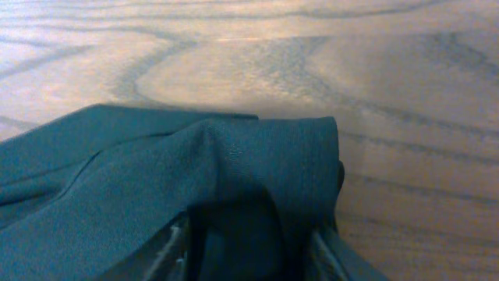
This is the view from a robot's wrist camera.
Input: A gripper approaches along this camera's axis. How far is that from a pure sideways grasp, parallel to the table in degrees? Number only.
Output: 67
